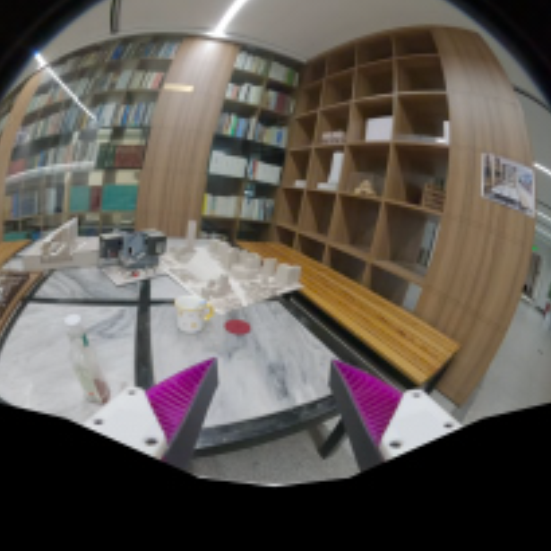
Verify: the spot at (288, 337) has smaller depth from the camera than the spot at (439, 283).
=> Yes
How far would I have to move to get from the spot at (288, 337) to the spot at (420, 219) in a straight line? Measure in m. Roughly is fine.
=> 1.8 metres
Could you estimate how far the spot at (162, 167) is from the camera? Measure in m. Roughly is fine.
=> 2.1 metres
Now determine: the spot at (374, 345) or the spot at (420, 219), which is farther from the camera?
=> The spot at (420, 219)
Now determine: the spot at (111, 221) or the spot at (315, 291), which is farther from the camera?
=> The spot at (111, 221)
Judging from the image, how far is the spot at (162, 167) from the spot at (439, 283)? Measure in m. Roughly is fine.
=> 2.7 metres
